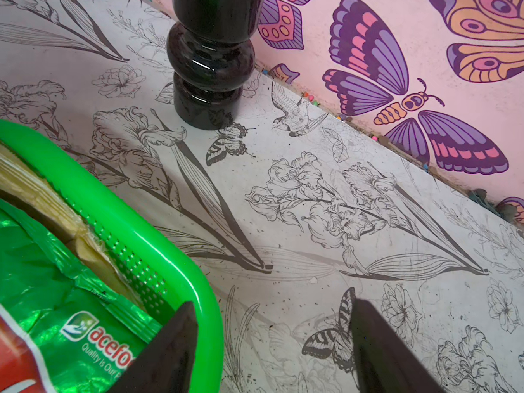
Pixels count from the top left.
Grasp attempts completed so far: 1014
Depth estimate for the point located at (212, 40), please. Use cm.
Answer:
26.6
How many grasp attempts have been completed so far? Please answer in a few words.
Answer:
1014 grasp attempts.
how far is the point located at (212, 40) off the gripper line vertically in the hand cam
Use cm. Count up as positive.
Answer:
7.7
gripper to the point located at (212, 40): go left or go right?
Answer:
left
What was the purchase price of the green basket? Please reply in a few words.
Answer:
The photo cannot tell.
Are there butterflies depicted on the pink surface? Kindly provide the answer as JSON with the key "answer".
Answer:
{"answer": "yes"}
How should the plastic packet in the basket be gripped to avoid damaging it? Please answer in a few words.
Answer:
Gently, without puncturing the wrapper.
